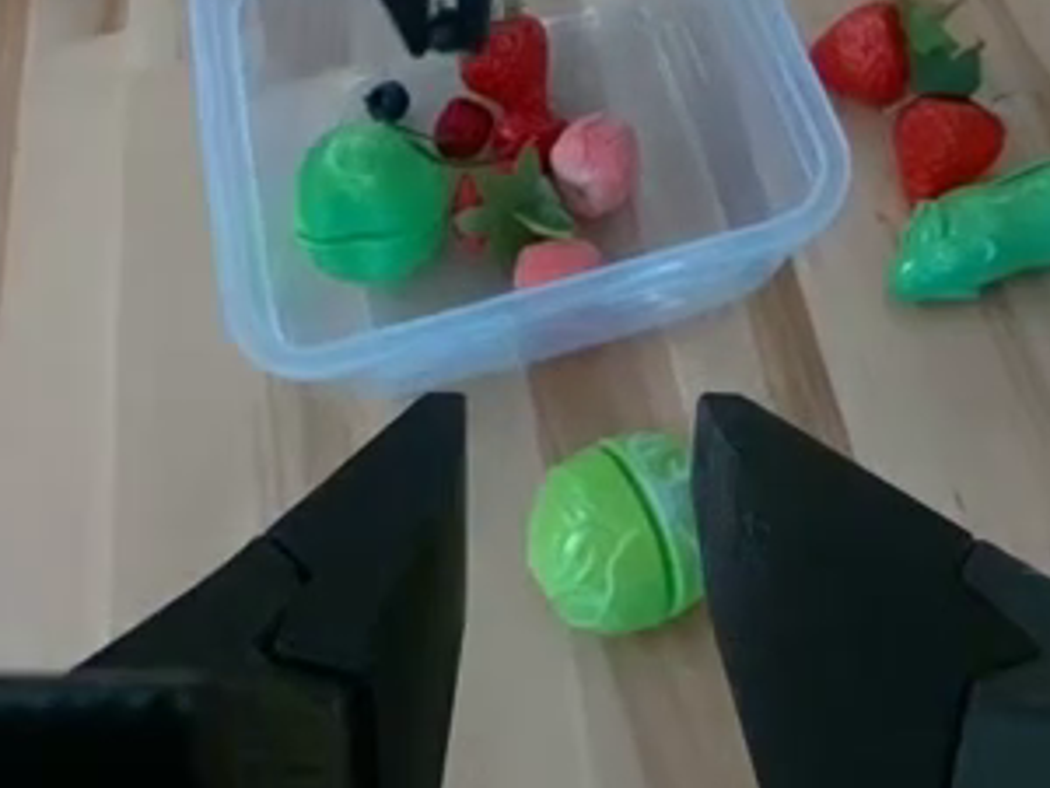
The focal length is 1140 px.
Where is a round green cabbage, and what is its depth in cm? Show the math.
Location: (603, 534)
Opposite edges: (604, 438), (622, 634)
Size in pixels = √((622 − 604)² + (634 − 438)²) = 197 px
True size ≈ 5.0 cm
Depth = focal length × true size ÷ size in pixels = 1140 × 5.0 ÷ 197 = 28.9 cm
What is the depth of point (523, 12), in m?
0.423
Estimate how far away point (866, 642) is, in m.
0.069
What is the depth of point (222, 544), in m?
0.345
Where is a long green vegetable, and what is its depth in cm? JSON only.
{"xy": [1044, 225], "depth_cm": 32.3}
